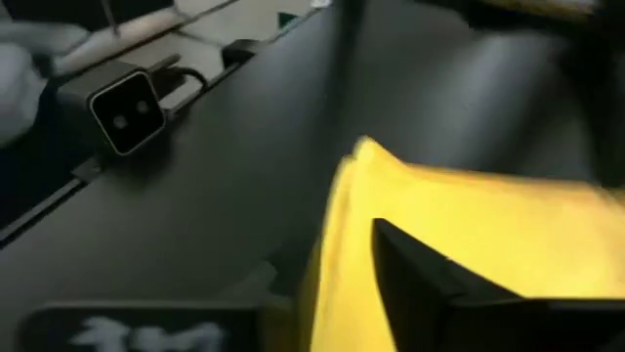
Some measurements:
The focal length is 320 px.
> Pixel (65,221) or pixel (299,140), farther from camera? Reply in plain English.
Depth comparison of pixel (65,221) and pixel (299,140): the farther is pixel (299,140).
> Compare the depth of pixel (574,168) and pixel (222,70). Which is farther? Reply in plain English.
For pixel (574,168) versus pixel (222,70), the deeper object is pixel (222,70).
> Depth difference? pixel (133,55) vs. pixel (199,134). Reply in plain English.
From the camera, pixel (133,55) is more distant than pixel (199,134) by 174.2 cm.
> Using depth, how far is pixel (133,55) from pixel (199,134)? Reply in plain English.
The distance separating pixel (133,55) and pixel (199,134) is roughly 216.2 cm.
